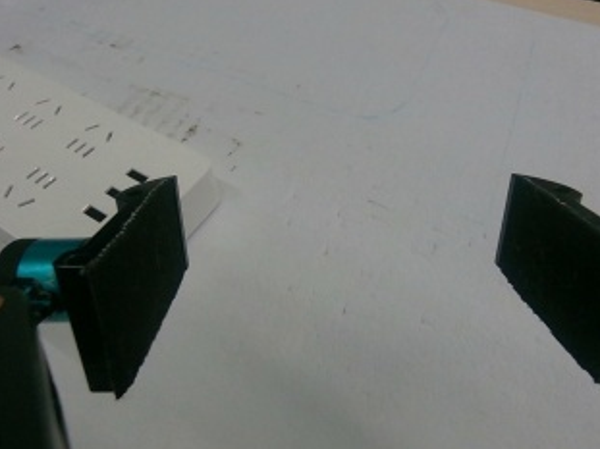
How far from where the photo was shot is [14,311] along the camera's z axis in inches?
2.52

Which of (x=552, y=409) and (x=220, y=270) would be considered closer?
(x=552, y=409)

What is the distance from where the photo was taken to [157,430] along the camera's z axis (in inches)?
6.83

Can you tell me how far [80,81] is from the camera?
306 mm

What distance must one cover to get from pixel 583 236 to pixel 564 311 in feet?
0.056

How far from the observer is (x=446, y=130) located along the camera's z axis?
27.4 centimetres

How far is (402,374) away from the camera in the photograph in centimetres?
18.5

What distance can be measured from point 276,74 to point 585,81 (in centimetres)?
22.9

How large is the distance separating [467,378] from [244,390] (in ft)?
0.323

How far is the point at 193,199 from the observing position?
0.706 ft

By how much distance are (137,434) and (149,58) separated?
0.871 ft

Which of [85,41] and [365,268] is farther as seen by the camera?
[85,41]

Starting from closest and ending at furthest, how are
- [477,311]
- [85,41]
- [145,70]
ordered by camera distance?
1. [477,311]
2. [145,70]
3. [85,41]

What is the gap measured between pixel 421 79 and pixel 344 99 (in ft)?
0.204

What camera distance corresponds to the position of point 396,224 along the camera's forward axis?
0.231 m

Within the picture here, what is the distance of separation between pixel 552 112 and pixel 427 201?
0.127 meters

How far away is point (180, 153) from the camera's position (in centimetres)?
22.2

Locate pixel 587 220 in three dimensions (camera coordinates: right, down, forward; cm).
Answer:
(5.6, -0.1, 8.1)

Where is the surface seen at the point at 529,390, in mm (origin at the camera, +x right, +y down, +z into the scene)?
(100, 73, 180)

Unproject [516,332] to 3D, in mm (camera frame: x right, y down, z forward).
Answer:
(102, 51, 195)

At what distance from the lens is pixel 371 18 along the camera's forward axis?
355mm

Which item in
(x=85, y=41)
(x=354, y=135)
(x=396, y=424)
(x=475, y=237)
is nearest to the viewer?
(x=396, y=424)
